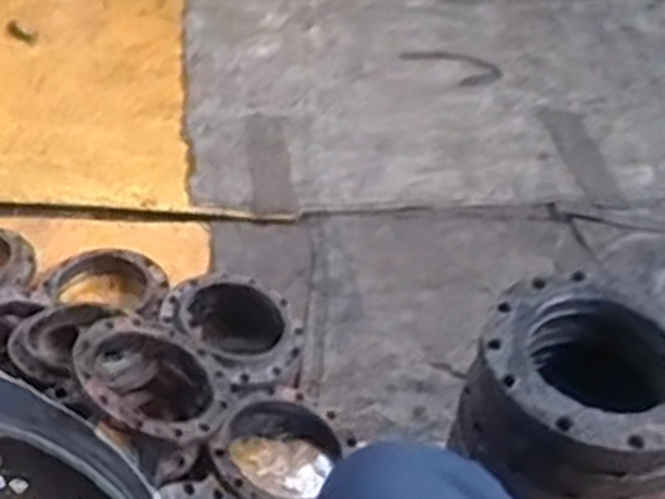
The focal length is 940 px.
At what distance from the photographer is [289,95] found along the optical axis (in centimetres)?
172.1

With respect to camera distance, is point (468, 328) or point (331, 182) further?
point (331, 182)

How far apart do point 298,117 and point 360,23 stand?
35.5 cm

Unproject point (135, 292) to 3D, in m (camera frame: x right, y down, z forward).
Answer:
(-0.293, 0.064, 1.375)

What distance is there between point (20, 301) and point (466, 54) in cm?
99.4

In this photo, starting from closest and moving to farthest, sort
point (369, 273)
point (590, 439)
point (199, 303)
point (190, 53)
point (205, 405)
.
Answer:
1. point (590, 439)
2. point (205, 405)
3. point (199, 303)
4. point (369, 273)
5. point (190, 53)

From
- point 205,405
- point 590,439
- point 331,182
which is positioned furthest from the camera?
point 331,182

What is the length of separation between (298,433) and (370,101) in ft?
2.481

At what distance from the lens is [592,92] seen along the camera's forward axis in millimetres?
1737

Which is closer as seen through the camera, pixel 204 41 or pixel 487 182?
pixel 487 182

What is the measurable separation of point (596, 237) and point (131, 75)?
886 mm

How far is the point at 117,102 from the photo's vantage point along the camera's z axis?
5.574 ft

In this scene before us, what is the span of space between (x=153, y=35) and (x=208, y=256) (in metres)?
0.659

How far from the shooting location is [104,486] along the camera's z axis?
75.0 centimetres

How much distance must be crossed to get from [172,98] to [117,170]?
0.757 ft

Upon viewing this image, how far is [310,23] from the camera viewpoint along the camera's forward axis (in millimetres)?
1907

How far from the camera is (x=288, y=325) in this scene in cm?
125.3

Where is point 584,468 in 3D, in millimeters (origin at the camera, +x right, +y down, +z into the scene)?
(199, 174, 756)

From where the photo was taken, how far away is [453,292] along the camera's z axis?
4.575ft

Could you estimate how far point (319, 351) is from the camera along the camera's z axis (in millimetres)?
1313

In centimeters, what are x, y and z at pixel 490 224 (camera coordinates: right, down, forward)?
(24.1, -3.7, 148.8)

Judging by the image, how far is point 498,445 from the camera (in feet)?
2.608
